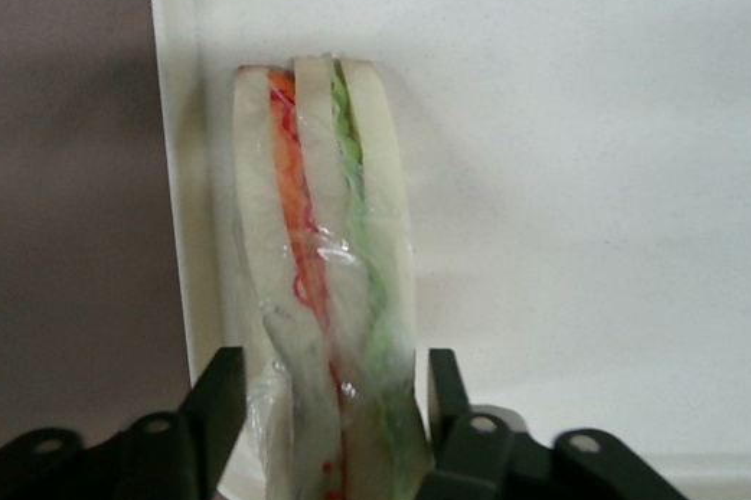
How far past the fingertips, in the pointing direction, is the tray @ (606,56)? [centimetres]
5.0 centimeters

Under 7.8 centimeters from my fingertips to the sandwich @ (322,274)? Reply YES or NO.
YES

What's the sideways correction so the jaws line up with the tray @ (606,56)? [centimetres]
right by 9.3 centimeters

